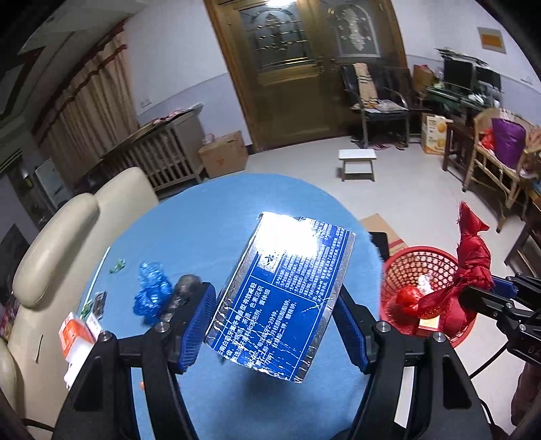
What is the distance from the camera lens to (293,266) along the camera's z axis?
106 millimetres

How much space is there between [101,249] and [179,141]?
1548 mm

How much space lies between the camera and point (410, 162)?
159.0 cm

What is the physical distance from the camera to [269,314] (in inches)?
3.79

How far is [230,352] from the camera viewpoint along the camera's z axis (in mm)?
88

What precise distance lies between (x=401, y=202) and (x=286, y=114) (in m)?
1.76

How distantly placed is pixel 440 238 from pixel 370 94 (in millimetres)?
1822

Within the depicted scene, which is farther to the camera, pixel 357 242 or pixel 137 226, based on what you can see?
pixel 137 226

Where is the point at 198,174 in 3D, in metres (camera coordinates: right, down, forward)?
(-0.768, -0.621, 2.097)

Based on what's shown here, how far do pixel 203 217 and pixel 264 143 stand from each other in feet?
7.30

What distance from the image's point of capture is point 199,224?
1.847 ft

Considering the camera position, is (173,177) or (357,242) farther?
(173,177)

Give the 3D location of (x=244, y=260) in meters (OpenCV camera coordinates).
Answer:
(-0.014, 0.015, 0.109)

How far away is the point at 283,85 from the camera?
200.5cm

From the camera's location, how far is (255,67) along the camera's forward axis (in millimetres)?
1853

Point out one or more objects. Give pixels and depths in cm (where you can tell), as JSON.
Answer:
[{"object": "green scrap", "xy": [117, 265], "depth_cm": 51.6}, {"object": "white straw", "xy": [96, 274], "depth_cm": 53.1}, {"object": "blue-and-silver carton", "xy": [284, 291], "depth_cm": 10.1}, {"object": "blue counter", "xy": [202, 216], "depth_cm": 59.2}, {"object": "crumpled blue plastic wrapper", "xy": [150, 292], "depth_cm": 34.1}, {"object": "orange-and-white carton", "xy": [76, 334]}]

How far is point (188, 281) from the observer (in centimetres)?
35.6

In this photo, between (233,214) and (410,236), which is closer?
(233,214)
